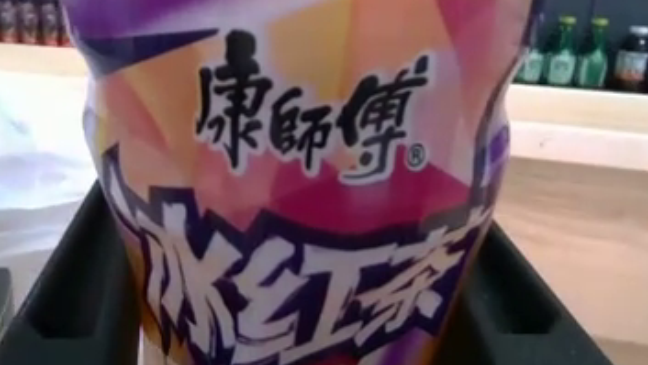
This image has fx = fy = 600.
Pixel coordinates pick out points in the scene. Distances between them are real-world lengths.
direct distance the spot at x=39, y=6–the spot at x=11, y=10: 3.7 inches.
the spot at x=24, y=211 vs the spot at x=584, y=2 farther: The spot at x=584, y=2.
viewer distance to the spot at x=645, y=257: 16.4 inches.
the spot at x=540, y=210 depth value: 16.3 inches.
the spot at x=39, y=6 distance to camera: 69.2 inches.
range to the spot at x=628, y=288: 16.7 inches.
